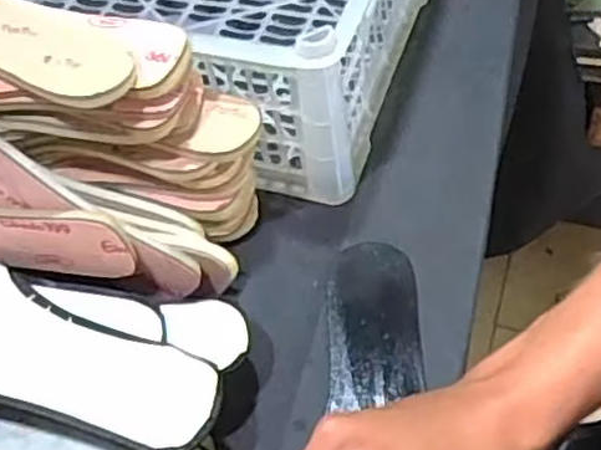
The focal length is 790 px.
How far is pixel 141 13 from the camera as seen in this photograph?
764 mm

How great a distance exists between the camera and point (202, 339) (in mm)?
485

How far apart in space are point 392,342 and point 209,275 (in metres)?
0.128

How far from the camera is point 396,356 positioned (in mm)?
513

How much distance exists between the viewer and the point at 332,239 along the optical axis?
22.51 inches

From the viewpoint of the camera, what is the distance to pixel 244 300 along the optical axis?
21.80 inches

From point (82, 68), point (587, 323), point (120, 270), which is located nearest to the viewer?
point (587, 323)

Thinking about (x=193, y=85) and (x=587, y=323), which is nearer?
(x=587, y=323)

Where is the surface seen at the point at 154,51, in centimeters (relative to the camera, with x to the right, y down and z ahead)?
(-8.9, -10.6, 47.7)

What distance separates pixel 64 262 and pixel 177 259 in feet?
0.246

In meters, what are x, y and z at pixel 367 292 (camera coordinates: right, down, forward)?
(0.046, 0.045, 0.540)

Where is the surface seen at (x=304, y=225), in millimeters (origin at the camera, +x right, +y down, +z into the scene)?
(3, 0, 585)

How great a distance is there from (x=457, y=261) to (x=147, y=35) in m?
0.259

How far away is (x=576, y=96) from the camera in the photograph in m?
1.140

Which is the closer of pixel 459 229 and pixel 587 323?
pixel 587 323

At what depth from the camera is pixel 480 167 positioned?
600 millimetres

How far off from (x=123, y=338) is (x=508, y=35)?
1.418 ft

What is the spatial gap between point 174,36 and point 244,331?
187 millimetres

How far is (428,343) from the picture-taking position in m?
0.516

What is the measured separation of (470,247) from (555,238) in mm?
1022

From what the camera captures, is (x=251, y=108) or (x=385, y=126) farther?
(x=385, y=126)

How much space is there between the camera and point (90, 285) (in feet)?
1.687

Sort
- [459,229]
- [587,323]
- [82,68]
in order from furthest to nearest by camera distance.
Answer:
[459,229] > [82,68] > [587,323]
